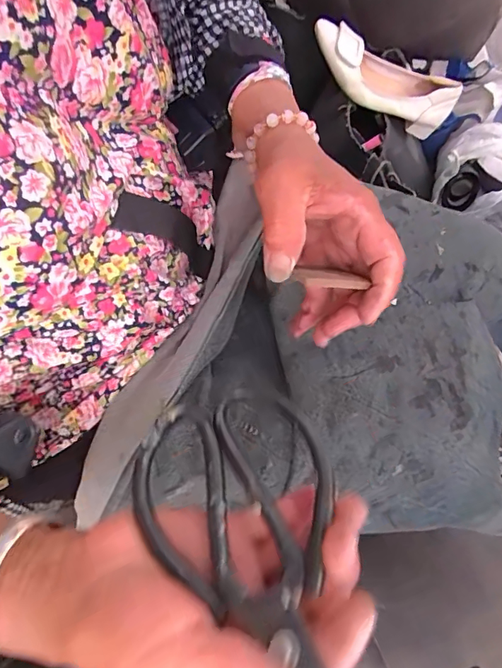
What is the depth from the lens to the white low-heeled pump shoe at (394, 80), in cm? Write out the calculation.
Edges: (314, 29), (456, 104)
Actual span across the view ≈ 25.9 cm
Apparent span = √((456 - 314)² + (104 - 29)²) = 161 px
Focal length ≈ 440 px
Distance from the camera = focal length × actual span / apparent span = 440 × 25.9 / 161 = 70.8 cm
